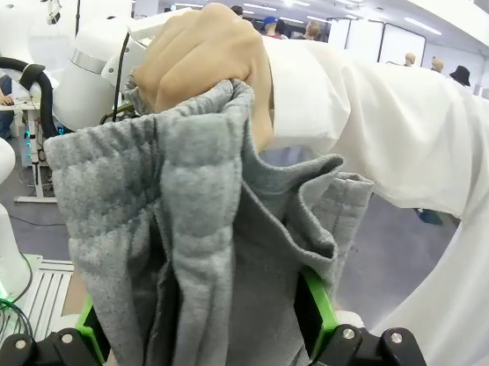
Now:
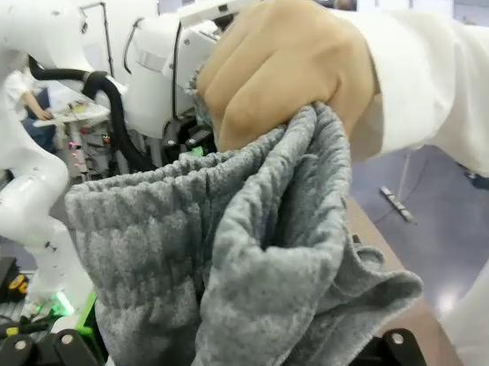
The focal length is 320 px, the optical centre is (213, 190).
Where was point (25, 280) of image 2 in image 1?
out of view
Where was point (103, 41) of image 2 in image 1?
[72, 34]
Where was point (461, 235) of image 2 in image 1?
[402, 264]
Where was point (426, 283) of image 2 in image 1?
[362, 307]
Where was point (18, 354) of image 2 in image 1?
on the gripper
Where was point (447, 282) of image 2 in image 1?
[383, 307]
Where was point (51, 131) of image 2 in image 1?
[9, 117]
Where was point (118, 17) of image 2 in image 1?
[92, 13]
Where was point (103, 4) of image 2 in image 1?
out of view
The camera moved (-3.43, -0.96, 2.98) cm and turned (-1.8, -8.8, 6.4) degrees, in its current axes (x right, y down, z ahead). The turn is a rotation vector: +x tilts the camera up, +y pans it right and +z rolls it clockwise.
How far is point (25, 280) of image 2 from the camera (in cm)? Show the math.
Match in image 1: out of view, so can't triangulate
Estimated depth: about 79.1 cm
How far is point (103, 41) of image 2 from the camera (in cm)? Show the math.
Match in image 1: (72, 34)
Lens distortion: too large to triangulate
Estimated depth: about 220.5 cm
